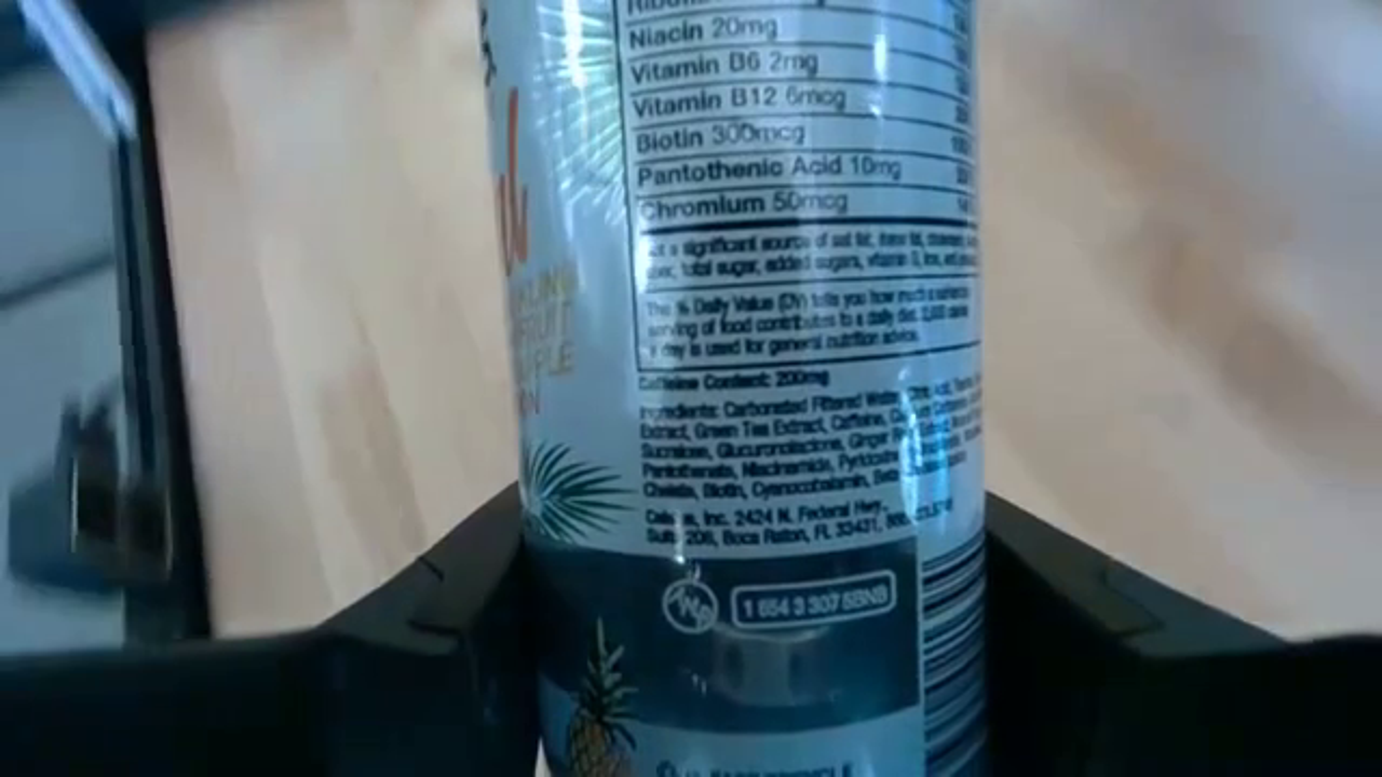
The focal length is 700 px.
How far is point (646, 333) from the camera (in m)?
0.065
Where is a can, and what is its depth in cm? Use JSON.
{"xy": [737, 206], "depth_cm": 6.3}
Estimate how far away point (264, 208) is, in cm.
41.6
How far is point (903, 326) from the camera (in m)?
0.067
